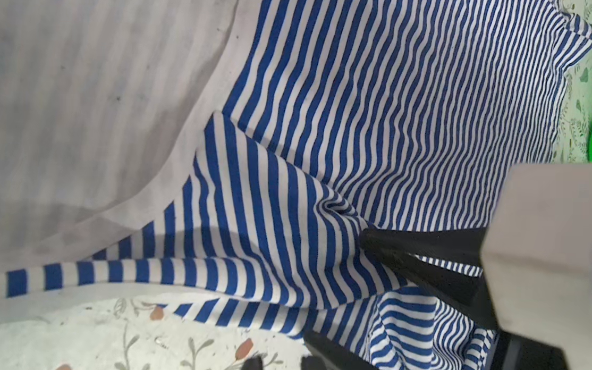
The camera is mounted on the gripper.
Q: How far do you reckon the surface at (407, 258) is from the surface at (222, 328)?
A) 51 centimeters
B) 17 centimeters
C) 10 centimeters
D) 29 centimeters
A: C
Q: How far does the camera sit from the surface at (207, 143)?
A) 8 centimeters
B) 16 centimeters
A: B
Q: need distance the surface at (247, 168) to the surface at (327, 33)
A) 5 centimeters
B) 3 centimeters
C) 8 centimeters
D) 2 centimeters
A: C
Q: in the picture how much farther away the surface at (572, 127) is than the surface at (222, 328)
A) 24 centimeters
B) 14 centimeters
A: A
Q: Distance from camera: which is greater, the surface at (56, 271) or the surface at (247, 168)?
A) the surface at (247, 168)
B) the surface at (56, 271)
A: A
